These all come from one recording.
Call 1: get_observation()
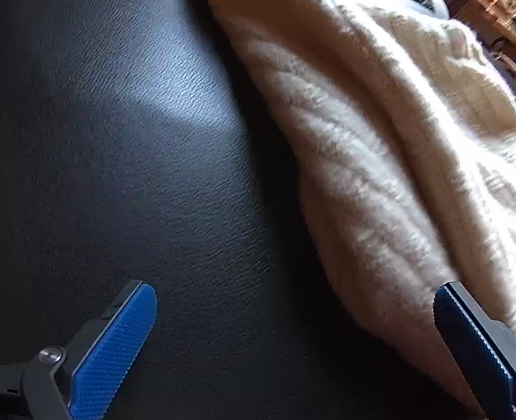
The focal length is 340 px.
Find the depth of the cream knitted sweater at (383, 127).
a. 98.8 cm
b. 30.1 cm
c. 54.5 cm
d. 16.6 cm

d. 16.6 cm

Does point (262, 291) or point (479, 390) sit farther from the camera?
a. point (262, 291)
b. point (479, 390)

a. point (262, 291)

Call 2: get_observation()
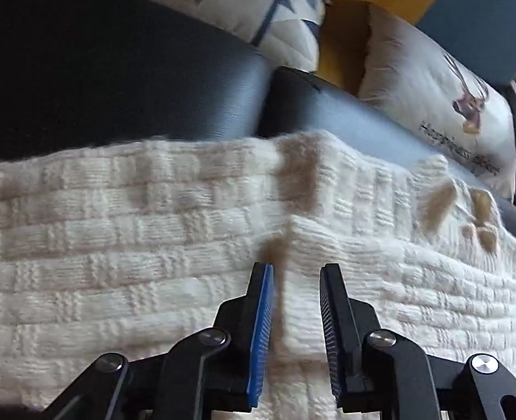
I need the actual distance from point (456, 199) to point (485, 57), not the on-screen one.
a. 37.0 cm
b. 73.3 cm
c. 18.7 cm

b. 73.3 cm

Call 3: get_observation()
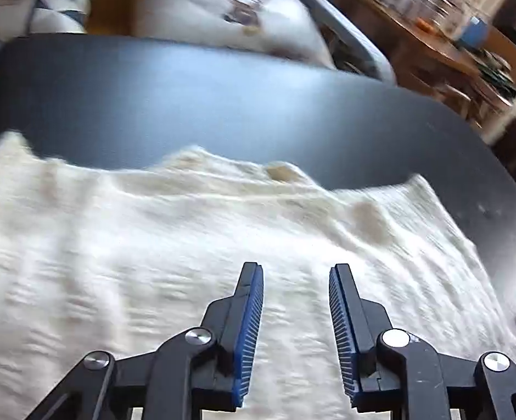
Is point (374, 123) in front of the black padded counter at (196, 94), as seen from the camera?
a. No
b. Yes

a. No

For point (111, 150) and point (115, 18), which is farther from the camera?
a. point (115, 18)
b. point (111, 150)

a. point (115, 18)

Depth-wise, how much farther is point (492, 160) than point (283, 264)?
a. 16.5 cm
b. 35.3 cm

b. 35.3 cm

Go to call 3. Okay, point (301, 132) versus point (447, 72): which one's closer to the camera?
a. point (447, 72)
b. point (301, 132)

b. point (301, 132)

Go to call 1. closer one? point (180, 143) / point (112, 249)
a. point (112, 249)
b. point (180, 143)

a. point (112, 249)

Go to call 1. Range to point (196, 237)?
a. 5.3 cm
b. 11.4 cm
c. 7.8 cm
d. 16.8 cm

d. 16.8 cm

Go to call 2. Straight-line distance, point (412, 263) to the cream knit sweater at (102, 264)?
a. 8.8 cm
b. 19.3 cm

b. 19.3 cm

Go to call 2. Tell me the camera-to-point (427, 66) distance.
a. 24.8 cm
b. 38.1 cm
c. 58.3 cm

c. 58.3 cm

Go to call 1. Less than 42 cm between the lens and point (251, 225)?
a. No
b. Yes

b. Yes

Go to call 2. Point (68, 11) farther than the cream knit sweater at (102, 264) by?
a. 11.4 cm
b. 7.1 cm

b. 7.1 cm

